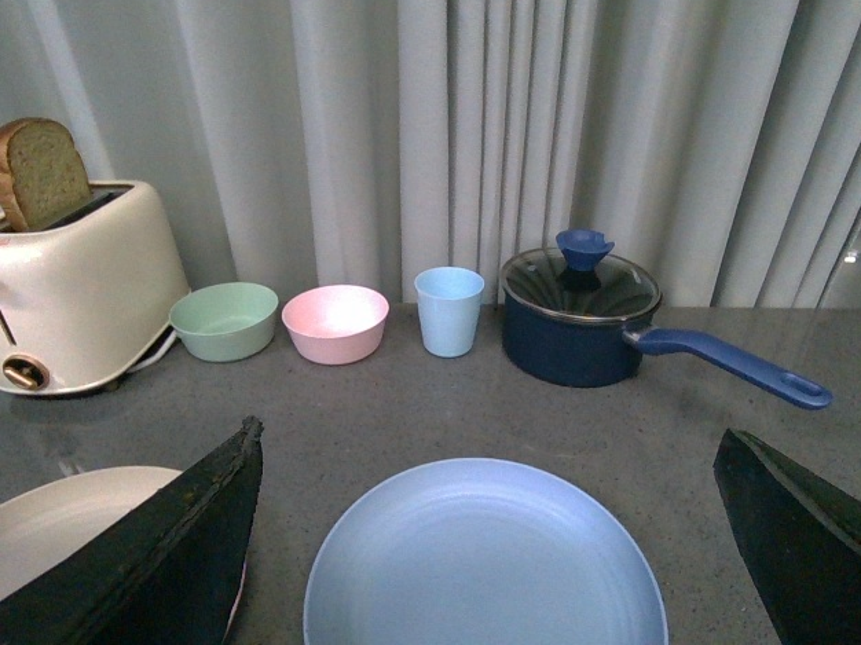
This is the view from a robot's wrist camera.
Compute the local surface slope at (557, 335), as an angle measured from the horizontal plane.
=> Roughly 84 deg.
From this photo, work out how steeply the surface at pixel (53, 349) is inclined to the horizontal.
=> Roughly 87 deg.
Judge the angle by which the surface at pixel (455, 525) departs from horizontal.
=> Roughly 8 deg.
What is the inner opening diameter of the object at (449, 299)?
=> Roughly 6.6 cm.
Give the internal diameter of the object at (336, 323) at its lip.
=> Roughly 10.7 cm.
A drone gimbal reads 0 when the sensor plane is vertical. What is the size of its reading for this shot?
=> Roughly 31 deg.
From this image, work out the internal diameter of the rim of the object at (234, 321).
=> Roughly 11.1 cm.
